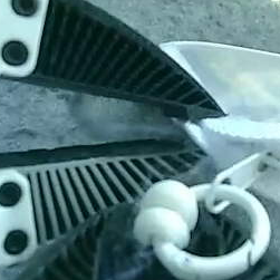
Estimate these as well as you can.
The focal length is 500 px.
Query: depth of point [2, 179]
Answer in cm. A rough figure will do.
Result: Around 11 centimeters
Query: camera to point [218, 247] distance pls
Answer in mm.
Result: Around 105 millimeters
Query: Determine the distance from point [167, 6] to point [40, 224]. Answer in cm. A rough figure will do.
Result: Around 26 centimeters
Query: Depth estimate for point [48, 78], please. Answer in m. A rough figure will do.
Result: Around 0.12 meters
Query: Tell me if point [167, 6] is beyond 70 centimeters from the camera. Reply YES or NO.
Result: NO
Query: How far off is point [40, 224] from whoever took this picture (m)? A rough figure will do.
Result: Around 0.12 meters
